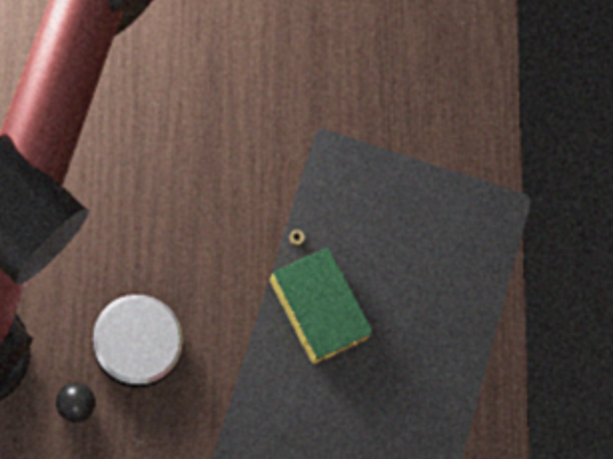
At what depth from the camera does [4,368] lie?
1.304 m

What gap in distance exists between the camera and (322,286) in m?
1.423

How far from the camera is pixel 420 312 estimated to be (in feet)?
4.802

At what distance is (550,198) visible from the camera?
2.303 meters

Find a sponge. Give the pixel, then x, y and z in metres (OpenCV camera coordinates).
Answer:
(320, 306), at (0.012, 0.073, 1.418)

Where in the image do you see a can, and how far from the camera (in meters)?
(136, 342), 1.381 meters

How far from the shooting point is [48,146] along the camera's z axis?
3.554ft

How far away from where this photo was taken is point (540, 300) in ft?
7.413

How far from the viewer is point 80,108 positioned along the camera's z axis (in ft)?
3.655

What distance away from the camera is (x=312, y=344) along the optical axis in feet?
4.618

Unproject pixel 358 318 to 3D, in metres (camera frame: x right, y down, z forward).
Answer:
(0.048, 0.084, 1.420)

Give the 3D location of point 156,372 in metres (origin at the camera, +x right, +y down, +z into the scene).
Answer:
(-0.141, 0.135, 1.377)
